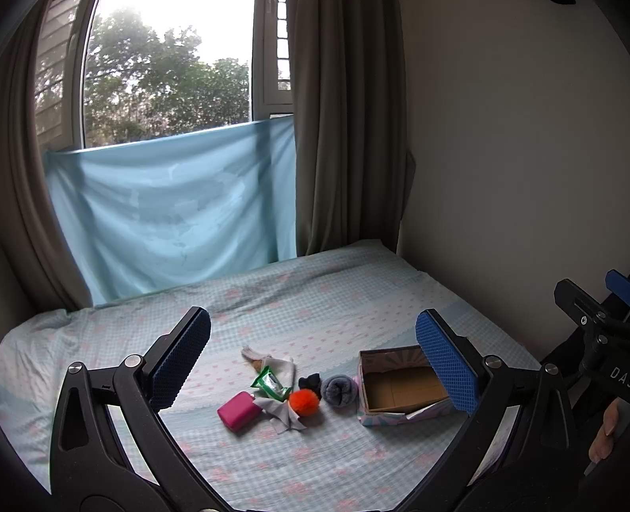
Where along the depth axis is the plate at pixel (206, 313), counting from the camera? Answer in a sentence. I can't tell, because I don't see any plate.
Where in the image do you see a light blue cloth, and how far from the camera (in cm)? (172, 212), 95.8 cm
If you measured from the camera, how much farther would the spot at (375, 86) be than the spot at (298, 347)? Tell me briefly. Approximately 21.1 cm.
